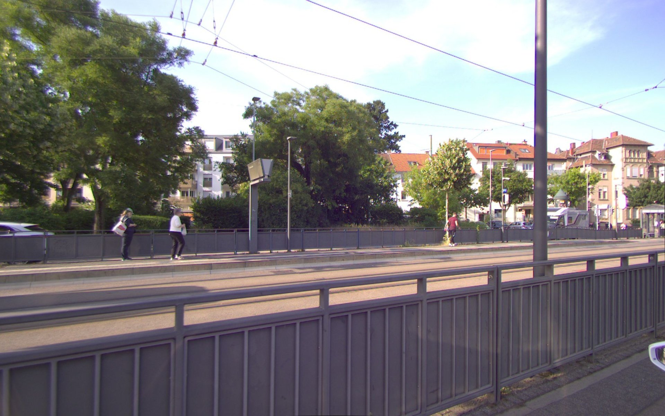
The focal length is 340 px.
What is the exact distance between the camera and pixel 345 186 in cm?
3352

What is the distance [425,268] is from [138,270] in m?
8.26

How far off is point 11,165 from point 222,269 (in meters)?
25.3

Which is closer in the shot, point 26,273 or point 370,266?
point 26,273

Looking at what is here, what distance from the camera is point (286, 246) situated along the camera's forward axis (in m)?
14.2

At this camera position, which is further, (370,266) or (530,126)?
(370,266)

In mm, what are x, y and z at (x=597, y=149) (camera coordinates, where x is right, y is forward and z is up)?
(52186, 67819, 11708)

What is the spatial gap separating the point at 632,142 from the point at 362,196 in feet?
211

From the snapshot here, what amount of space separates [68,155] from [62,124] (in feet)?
26.9

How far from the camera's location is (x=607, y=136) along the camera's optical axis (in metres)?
70.4

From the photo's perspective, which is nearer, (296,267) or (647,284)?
(647,284)

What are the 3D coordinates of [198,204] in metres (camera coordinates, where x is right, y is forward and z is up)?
(-8.81, 21.96, 0.40)

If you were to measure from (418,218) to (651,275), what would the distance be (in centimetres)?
2885

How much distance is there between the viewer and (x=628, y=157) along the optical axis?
2608 inches

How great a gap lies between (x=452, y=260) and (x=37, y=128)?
1405 cm

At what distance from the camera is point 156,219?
769 inches

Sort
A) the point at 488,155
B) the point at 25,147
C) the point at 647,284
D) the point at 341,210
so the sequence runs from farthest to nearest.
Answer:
the point at 488,155, the point at 341,210, the point at 25,147, the point at 647,284

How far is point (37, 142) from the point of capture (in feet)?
31.5

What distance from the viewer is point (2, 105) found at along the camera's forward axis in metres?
9.09

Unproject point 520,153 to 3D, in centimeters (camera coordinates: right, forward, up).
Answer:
(3583, 6603, 1068)

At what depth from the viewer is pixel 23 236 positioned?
1009cm

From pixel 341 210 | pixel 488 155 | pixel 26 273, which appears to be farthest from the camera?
pixel 488 155

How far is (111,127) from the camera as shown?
1777 centimetres
